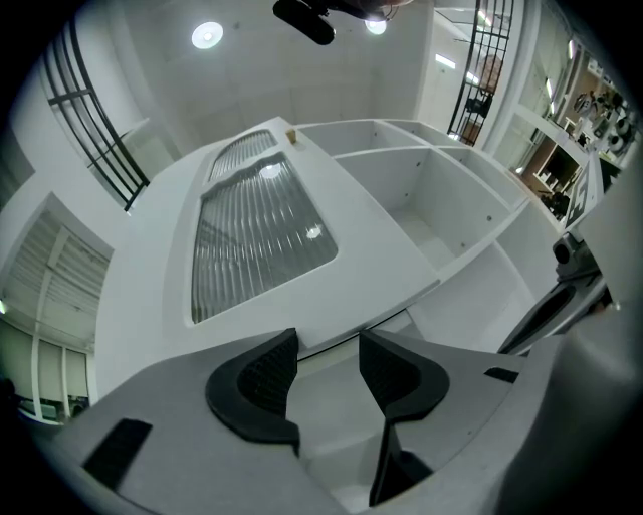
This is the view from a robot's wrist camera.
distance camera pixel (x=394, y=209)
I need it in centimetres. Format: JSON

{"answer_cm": 54.0}

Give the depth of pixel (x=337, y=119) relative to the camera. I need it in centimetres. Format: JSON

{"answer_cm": 228.8}

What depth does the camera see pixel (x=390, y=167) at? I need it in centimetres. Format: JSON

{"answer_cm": 37.6}

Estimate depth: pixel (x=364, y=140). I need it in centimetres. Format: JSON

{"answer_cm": 56.7}

